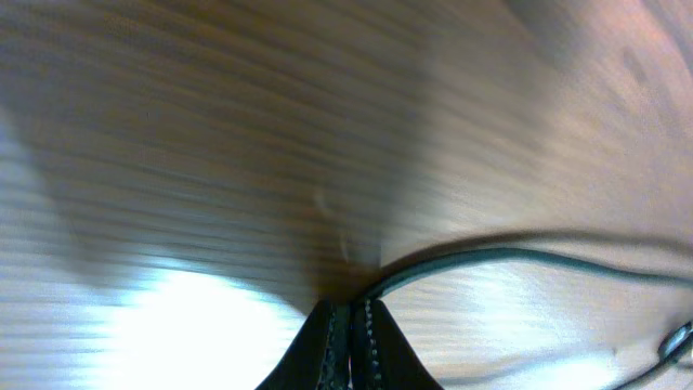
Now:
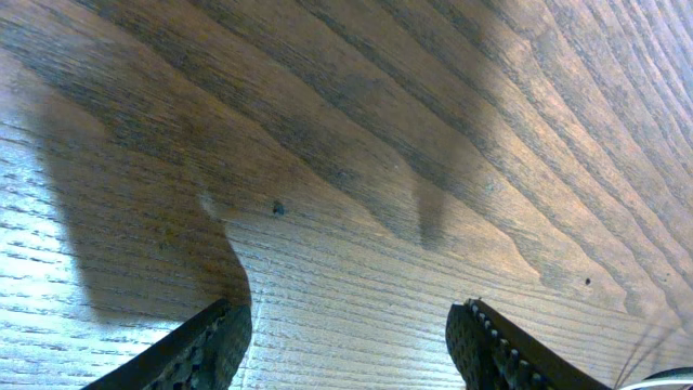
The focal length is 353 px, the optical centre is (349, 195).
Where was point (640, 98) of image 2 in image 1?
out of view
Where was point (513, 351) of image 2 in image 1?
on the gripper
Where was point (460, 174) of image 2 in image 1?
out of view
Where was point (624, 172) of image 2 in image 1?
out of view
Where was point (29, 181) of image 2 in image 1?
out of view
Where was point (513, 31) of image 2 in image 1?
out of view
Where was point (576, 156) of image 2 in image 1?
out of view
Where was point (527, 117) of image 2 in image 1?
out of view
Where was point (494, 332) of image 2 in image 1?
on the gripper
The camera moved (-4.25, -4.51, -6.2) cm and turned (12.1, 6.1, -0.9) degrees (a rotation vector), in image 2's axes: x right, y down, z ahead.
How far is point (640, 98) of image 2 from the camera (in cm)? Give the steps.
Same point in image 1: out of view, so can't triangulate
Depth ≈ 13.5 cm
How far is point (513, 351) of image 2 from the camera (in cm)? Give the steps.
Same point in image 1: it moves with the camera, so can't triangulate
Depth ≈ 6.7 cm
